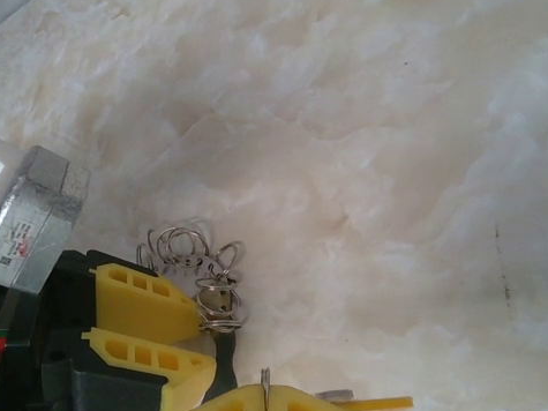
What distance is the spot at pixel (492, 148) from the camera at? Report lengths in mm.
194

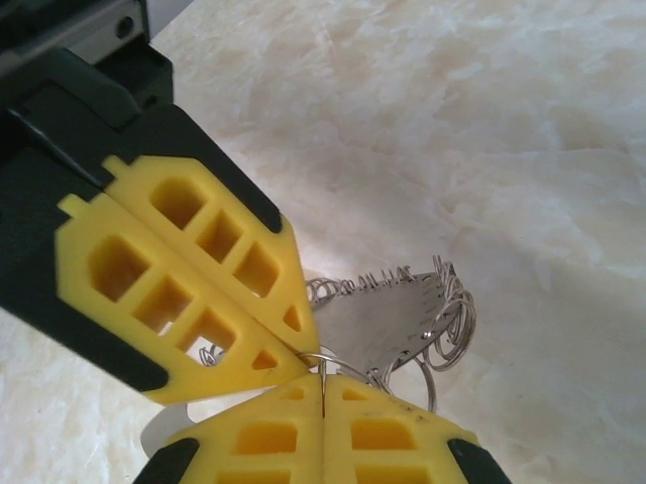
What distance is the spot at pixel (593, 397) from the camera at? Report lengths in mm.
169

